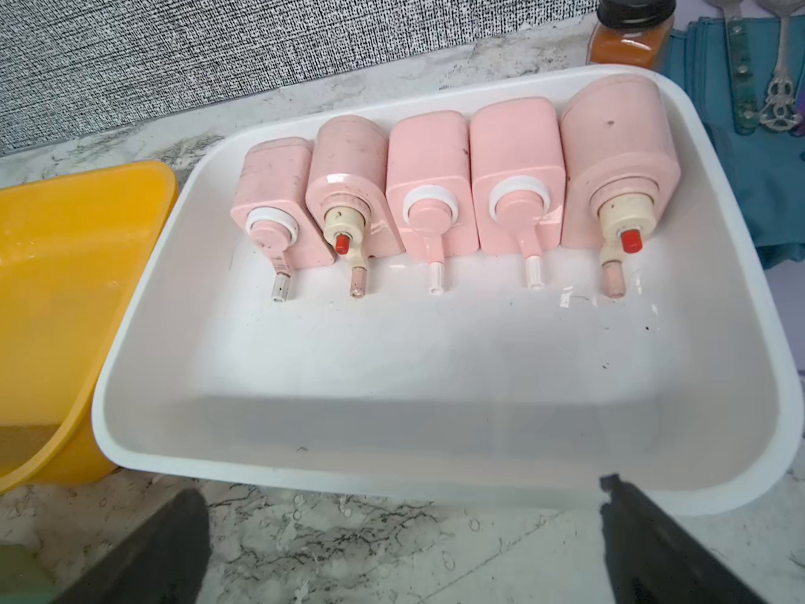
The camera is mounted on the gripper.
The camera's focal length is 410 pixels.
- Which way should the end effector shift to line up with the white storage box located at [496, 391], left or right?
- right
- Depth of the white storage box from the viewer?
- 0.256 m
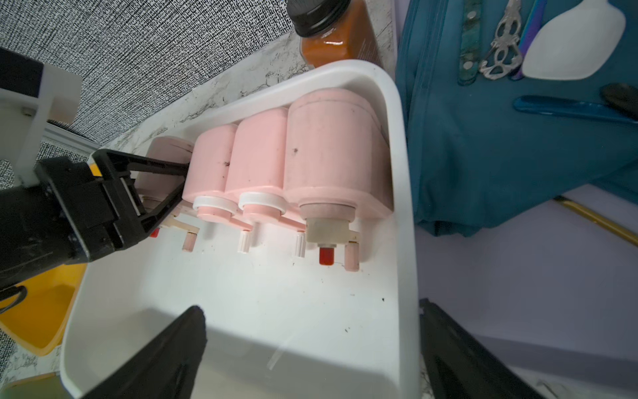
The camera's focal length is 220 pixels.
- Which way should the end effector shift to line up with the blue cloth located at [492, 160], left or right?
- right
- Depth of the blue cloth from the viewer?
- 0.131 m
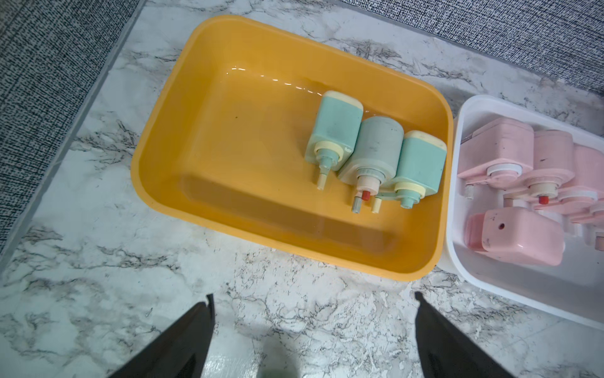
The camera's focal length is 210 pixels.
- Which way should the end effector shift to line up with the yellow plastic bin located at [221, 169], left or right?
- left
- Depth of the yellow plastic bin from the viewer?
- 0.291 m
